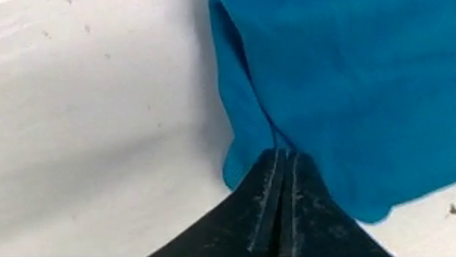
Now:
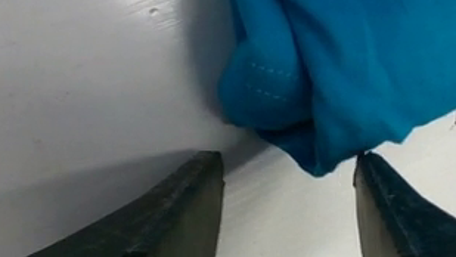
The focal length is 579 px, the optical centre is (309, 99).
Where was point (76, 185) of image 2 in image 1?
hidden
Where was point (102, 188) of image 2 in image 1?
hidden
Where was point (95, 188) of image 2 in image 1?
hidden
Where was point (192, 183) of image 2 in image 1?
on the gripper
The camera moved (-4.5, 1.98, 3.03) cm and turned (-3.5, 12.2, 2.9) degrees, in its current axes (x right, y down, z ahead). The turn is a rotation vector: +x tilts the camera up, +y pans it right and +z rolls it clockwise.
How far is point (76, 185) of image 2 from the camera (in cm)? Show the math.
Same point in image 1: hidden, so can't triangulate
Depth by eye ≈ 13.1 cm
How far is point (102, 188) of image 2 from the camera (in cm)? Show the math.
Same point in image 1: hidden, so can't triangulate
Depth by eye ≈ 13.5 cm
